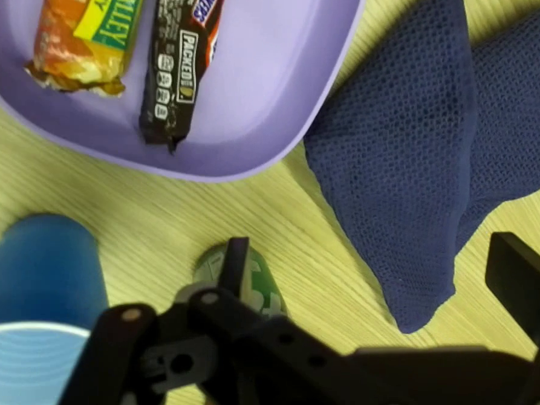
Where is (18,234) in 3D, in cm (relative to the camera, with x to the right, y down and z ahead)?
(-14.3, 1.8, 25.8)

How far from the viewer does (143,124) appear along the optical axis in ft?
0.841

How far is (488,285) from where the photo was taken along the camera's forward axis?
0.159 meters

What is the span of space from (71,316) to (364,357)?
0.471 feet

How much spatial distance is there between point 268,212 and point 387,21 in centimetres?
15.2

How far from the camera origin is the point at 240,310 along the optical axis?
110mm

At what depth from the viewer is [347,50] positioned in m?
0.264

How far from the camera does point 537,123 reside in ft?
0.999

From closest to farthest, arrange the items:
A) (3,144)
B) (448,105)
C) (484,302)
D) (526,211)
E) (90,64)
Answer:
(90,64) < (3,144) < (448,105) < (526,211) < (484,302)

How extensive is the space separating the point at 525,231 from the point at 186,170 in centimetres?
33.8

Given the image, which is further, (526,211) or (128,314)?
(526,211)

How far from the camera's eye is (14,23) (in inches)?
8.90

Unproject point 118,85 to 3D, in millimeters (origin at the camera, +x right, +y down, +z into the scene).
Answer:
(-82, -64, 246)

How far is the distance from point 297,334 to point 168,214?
22.6 centimetres

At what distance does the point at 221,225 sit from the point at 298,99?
105 millimetres

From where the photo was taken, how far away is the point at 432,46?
27.1 cm

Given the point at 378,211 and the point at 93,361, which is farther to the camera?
the point at 378,211

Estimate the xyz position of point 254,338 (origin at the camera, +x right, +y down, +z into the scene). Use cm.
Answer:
(-0.3, 2.9, 9.3)

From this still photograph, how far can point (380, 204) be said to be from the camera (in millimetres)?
314

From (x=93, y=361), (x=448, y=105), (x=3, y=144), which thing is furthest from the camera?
(x=448, y=105)

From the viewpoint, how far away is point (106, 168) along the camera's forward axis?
27.9 centimetres

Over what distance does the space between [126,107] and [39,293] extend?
0.370ft
